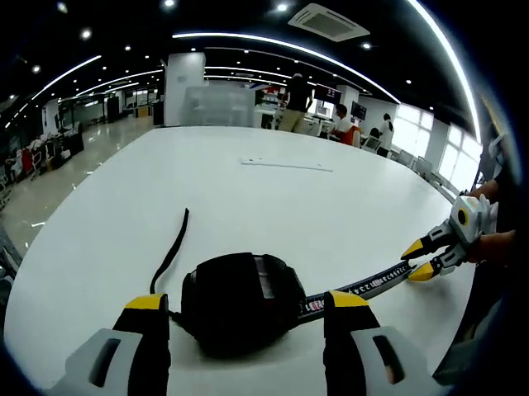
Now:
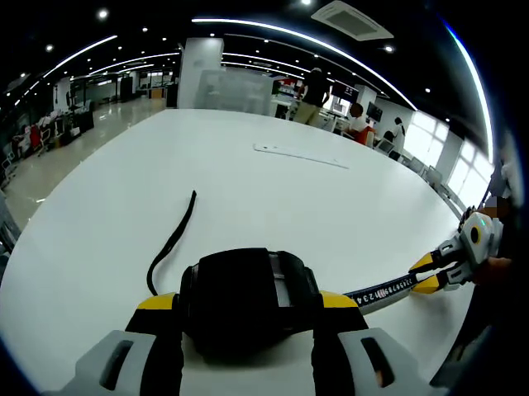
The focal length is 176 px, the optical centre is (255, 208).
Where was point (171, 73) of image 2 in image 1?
[156, 90]
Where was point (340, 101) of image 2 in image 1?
[324, 104]
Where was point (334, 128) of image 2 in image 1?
[320, 131]
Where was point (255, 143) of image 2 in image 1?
[242, 156]
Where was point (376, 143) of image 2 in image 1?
[363, 142]
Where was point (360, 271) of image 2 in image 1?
[352, 267]
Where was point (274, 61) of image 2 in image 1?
[256, 70]
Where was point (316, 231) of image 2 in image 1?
[306, 235]
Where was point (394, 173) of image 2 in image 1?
[382, 169]
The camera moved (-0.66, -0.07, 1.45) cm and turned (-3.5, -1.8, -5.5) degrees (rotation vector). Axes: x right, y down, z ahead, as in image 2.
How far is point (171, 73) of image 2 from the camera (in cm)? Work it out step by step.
In image 1: (156, 90)
Lens distortion: too large to triangulate
Estimated depth ≈ 382.4 cm
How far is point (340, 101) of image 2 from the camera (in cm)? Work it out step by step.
In image 1: (324, 104)
Lens distortion: too large to triangulate
Estimated depth ≈ 295.3 cm
